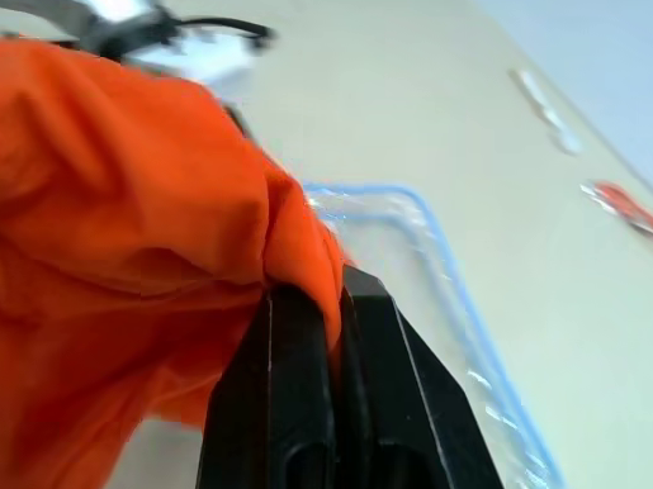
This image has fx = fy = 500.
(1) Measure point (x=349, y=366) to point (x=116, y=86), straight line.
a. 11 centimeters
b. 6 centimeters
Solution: b
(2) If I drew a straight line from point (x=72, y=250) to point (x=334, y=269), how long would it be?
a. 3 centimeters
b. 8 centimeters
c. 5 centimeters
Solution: c
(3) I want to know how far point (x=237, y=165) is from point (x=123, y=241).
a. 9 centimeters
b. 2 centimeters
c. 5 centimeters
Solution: b
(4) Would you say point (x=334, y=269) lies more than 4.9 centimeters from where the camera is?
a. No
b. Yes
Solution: b
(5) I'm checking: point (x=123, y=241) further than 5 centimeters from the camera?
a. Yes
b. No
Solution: a
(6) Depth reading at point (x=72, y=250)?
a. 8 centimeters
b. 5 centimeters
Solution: a
